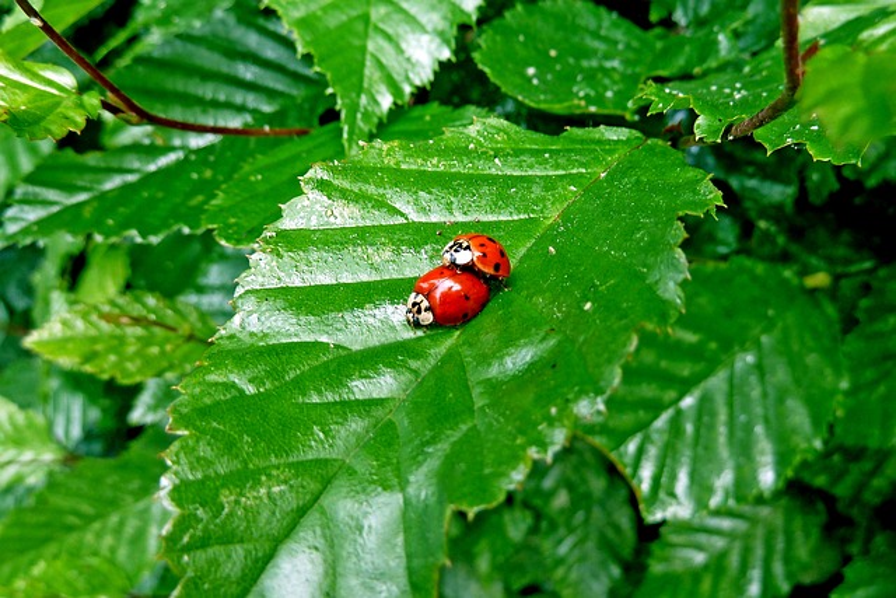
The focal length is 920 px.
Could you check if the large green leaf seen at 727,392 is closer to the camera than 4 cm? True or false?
false
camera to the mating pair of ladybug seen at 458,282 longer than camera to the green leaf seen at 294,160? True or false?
false
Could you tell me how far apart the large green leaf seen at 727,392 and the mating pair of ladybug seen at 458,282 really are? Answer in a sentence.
A straight line from the large green leaf seen at 727,392 to the mating pair of ladybug seen at 458,282 would be 4.1 cm long.
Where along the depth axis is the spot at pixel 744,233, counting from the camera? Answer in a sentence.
Looking through the camera, the spot at pixel 744,233 is about 10.9 cm away.
